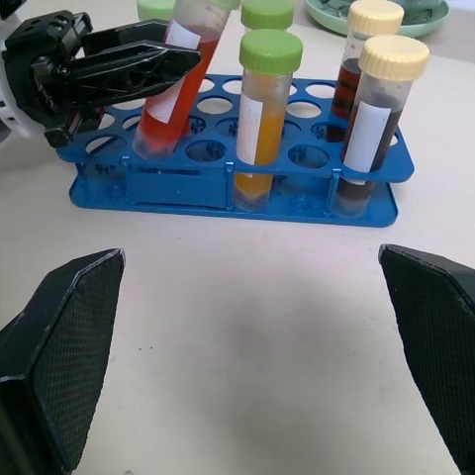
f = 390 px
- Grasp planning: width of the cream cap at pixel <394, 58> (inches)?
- 1.3 inches
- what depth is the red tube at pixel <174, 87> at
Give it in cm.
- 22.3 centimetres
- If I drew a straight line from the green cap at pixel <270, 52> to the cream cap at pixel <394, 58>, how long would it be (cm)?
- 6.4 centimetres
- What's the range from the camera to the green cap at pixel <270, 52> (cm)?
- 19.9 centimetres
